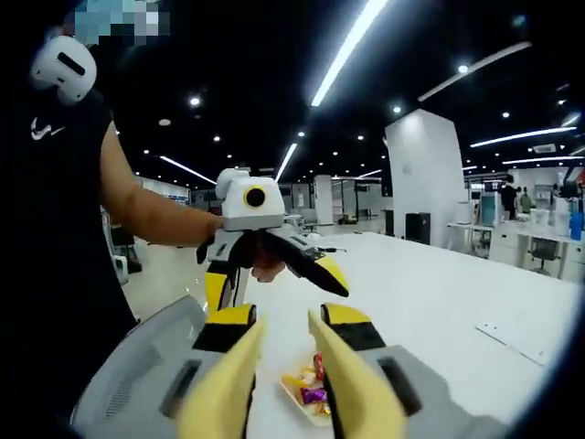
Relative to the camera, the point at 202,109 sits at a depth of 262.5 centimeters.
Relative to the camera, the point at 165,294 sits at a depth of 221.2 centimeters.
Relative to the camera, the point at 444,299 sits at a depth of 43.2 centimeters.
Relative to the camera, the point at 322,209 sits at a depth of 556.8 centimeters.
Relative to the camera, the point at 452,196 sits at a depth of 223.7 centimeters.
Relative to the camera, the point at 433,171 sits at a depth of 221.2 centimeters.
